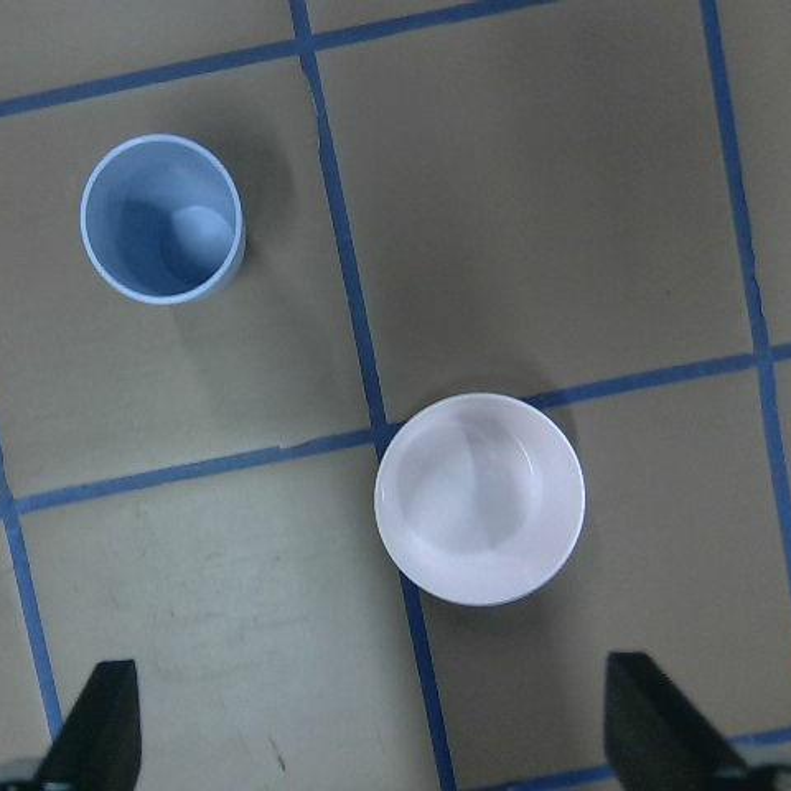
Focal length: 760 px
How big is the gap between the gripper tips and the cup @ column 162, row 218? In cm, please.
About 36.3 centimetres
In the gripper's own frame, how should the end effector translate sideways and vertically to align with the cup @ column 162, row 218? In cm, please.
10.4 centimetres left / 13.2 centimetres up
